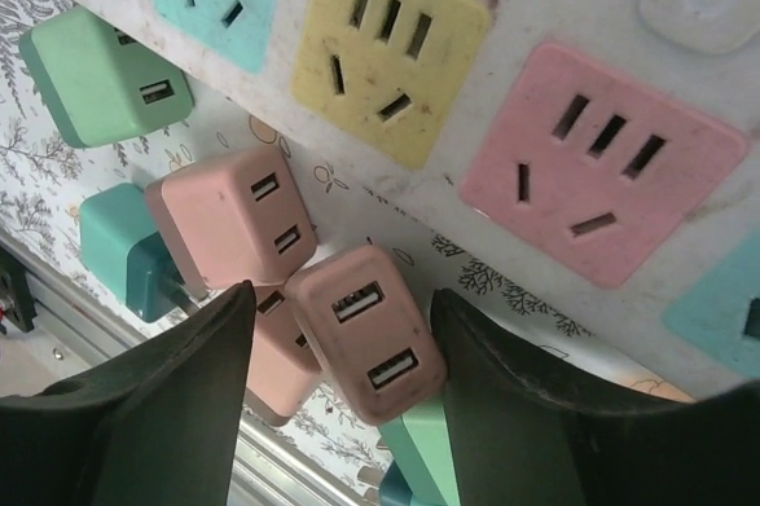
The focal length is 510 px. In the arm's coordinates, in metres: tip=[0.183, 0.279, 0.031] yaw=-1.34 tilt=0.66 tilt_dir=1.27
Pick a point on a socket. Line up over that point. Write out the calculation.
Socket: pixel (601, 170)
Where the gripper would land: (342, 297)
Error right in the image ≈ 0.058 m
Error up in the image ≈ 0.060 m
Image right, in the arm's axes = (cos(yaw), sin(yaw)) = (cos(-1.34), sin(-1.34)) = (0.229, -0.973)
Image up, in the arm's axes = (-sin(yaw), cos(yaw)) = (0.973, 0.229)
Move = error right × image right + error up × image up = 0.058 × (0.229, -0.973) + 0.060 × (0.973, 0.229) = (0.072, -0.043) m
Goal = tip + move = (0.183, 0.279) + (0.072, -0.043) = (0.255, 0.236) m
Length of the move = √(0.072² + (-0.043)²) = 0.084 m
Lined up before the move (within 0.02 m)? 0.084 ≥ 0.02, so no
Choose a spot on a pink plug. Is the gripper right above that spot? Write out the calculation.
Pink plug: pixel (365, 337)
Where the gripper would land: (342, 297)
Error right in the image ≈ 0.018 m
Error up in the image ≈ 0.006 m, ignoring height (the point only appears below the landing spot because of the viewpoint)
Image right, in the arm's axes = (cos(yaw), sin(yaw)) = (cos(-1.34), sin(-1.34)) = (0.229, -0.973)
Image up, in the arm's axes = (-sin(yaw), cos(yaw)) = (0.973, 0.229)
Move = error right × image right + error up × image up = 0.018 × (0.229, -0.973) + 0.006 × (0.973, 0.229) = (0.010, -0.016) m
Goal = tip + move = (0.183, 0.279) + (0.010, -0.016) = (0.193, 0.263) m
Length of the move = √(0.010² + (-0.016)²) = 0.019 m
Lined up (within 0.02 m)? 0.019 < 0.02, so yes
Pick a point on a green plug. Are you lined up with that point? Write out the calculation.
Green plug: pixel (100, 78)
Where the gripper would land: (342, 297)
Error right in the image ≈ -0.080 m
Error up in the image ≈ 0.054 m
Image right, in the arm's axes = (cos(yaw), sin(yaw)) = (cos(-1.34), sin(-1.34)) = (0.229, -0.973)
Image up, in the arm's axes = (-sin(yaw), cos(yaw)) = (0.973, 0.229)
Move = error right × image right + error up × image up = -0.080 × (0.229, -0.973) + 0.054 × (0.973, 0.229) = (0.034, 0.090) m
Goal = tip + move = (0.183, 0.279) + (0.034, 0.090) = (0.217, 0.369) m
Length of the move = √(0.034² + 0.090²) = 0.096 m
Lined up (within 0.02 m)? 0.096 ≥ 0.02, so no
